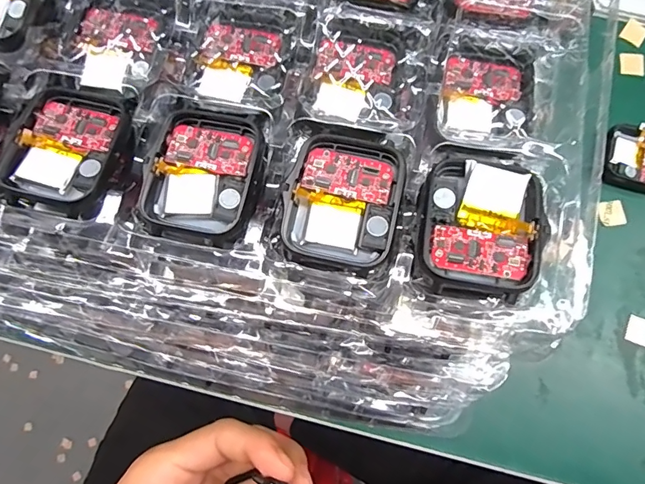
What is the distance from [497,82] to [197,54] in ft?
0.387

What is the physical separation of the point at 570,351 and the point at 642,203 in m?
0.104

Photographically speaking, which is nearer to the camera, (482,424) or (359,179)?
(359,179)

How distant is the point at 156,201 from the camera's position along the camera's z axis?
15.4cm

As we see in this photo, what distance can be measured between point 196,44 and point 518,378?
237 millimetres

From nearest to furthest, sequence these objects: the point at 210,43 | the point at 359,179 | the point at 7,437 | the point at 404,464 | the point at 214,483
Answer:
the point at 359,179 → the point at 210,43 → the point at 214,483 → the point at 404,464 → the point at 7,437

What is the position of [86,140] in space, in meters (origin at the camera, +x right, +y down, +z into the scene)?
(-0.085, -0.037, 0.158)

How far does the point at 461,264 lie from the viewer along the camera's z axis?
14.1 cm

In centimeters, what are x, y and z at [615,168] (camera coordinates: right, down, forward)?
(17.8, -4.5, 26.6)

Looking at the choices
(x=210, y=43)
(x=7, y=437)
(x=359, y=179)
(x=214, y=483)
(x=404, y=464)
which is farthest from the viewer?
(x=7, y=437)

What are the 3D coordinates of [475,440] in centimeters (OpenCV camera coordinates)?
(8.6, 11.1, 24.4)

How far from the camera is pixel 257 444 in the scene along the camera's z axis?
0.200 m

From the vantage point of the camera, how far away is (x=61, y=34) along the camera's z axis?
0.569ft

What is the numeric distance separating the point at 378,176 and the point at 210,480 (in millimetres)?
183

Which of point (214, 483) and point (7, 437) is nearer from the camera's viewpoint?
point (214, 483)

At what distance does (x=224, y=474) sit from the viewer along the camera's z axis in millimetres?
232

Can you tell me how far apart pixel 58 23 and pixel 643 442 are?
35.4 cm

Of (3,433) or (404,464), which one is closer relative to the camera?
(404,464)

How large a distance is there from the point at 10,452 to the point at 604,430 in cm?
105.2

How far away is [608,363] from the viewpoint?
0.252 meters

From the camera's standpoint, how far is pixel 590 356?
0.252m

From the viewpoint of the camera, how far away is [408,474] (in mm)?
620

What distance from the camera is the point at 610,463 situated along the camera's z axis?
0.244 meters
